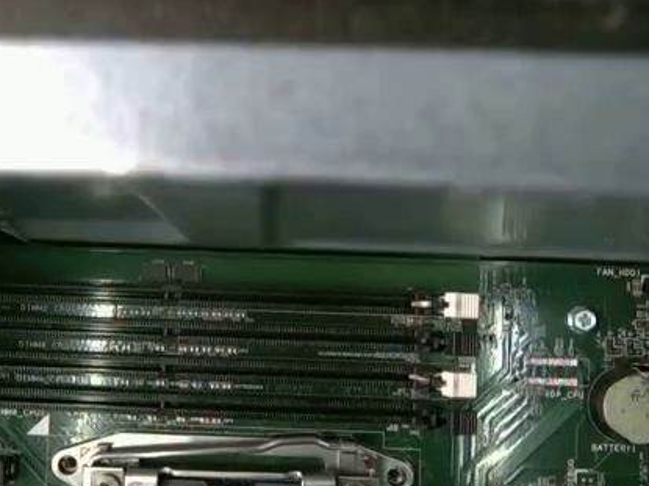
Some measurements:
Input: Give me the direct distance from the surface at (252, 255) to the surface at (279, 300).
Output: 15mm
Input: Figure out whether the surface at (279, 300) or the surface at (458, 50) is nearer the camera.
Output: The surface at (458, 50)
Input: For this image, determine the depth of the surface at (66, 399).
Output: 169mm
